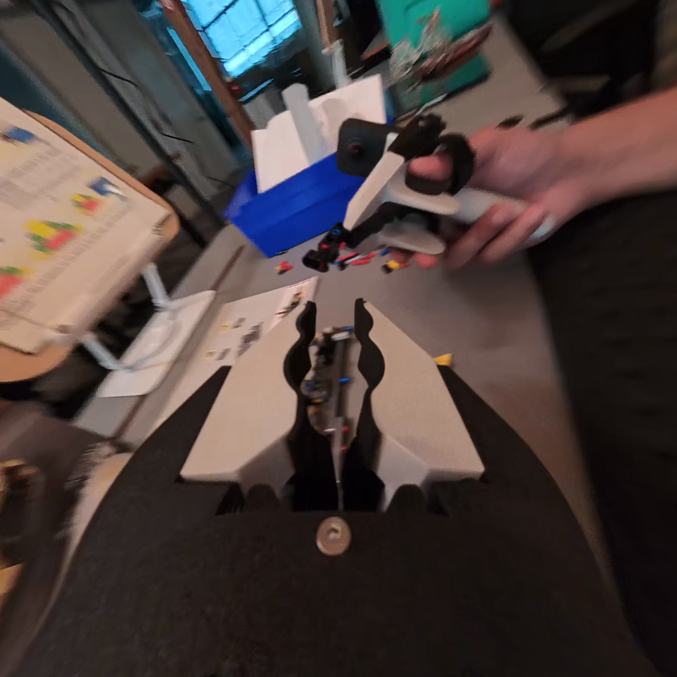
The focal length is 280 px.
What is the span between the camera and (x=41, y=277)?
0.344 metres

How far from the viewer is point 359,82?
0.484 meters

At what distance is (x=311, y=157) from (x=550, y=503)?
0.443 metres

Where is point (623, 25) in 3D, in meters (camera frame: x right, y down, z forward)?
(0.629, -0.691, 0.626)

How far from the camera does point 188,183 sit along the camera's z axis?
72.1 centimetres

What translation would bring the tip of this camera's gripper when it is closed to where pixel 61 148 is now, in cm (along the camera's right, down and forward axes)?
(-39.3, -25.5, 25.1)

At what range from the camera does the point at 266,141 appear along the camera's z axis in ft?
1.793

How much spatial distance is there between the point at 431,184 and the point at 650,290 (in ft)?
0.498

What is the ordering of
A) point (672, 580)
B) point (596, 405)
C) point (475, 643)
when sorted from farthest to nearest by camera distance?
point (596, 405) > point (672, 580) > point (475, 643)

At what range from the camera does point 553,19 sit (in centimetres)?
81.9

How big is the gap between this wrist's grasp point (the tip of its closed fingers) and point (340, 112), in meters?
0.414

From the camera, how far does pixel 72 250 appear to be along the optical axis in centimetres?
37.2

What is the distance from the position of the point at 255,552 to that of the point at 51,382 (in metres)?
2.841

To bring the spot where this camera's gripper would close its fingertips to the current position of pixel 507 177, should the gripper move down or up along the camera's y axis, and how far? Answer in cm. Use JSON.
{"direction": "up", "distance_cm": 10.5}

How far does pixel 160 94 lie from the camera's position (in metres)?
4.181

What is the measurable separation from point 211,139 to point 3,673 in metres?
6.234

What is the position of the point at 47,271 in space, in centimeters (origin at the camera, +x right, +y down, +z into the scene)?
(-35.8, -8.2, 34.9)

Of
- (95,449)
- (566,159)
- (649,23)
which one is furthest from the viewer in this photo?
(649,23)

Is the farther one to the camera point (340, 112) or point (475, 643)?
point (340, 112)

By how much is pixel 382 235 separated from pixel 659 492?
0.634 ft

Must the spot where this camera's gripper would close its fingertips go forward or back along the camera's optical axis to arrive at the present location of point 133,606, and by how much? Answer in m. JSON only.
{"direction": "back", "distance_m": 0.111}

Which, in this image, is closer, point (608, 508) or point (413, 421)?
point (413, 421)

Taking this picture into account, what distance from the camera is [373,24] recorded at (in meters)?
3.287

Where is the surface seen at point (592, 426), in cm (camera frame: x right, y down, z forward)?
(13.7, 4.8, 15.4)

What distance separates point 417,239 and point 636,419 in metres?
0.158

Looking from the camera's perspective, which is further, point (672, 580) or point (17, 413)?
point (17, 413)

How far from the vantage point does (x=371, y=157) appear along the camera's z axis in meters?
0.271
